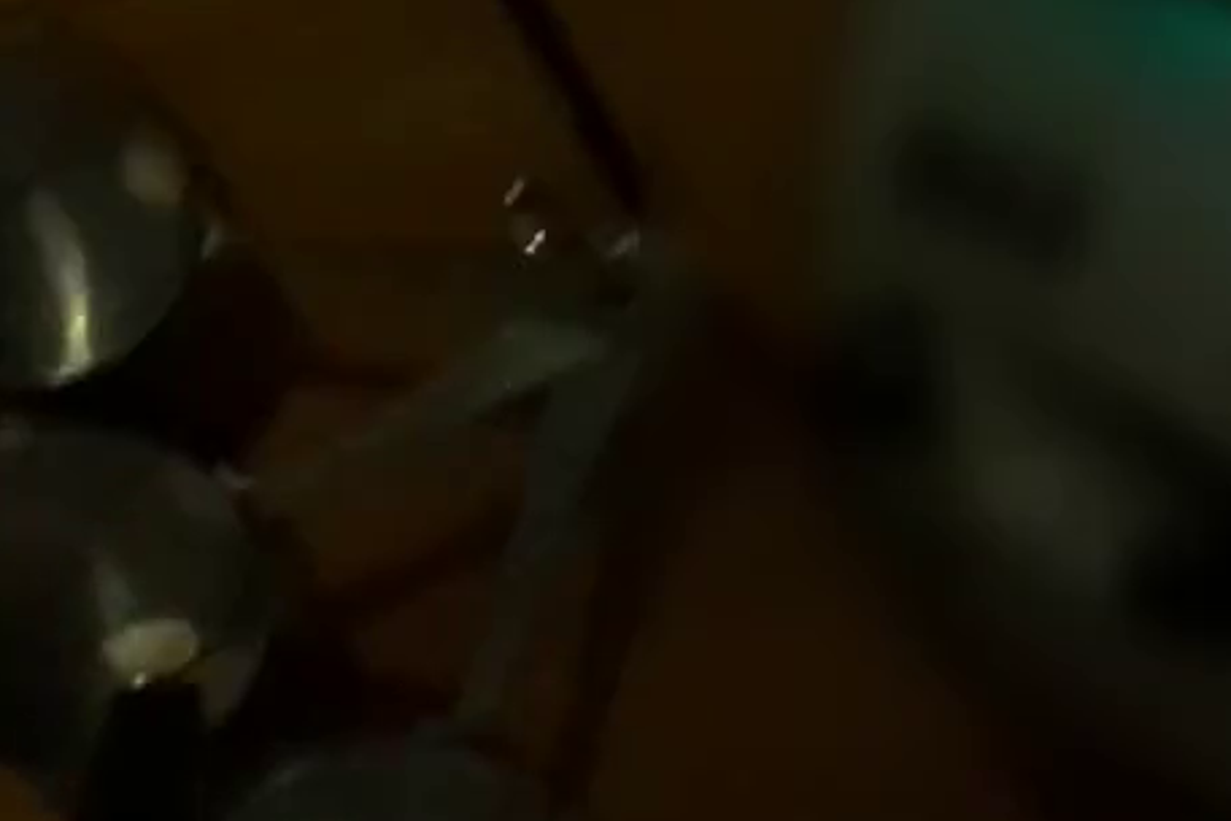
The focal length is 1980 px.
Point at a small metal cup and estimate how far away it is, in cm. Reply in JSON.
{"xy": [79, 579], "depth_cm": 38.5}
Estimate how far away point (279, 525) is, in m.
0.389
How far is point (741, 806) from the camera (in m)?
0.432
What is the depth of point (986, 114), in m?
0.298
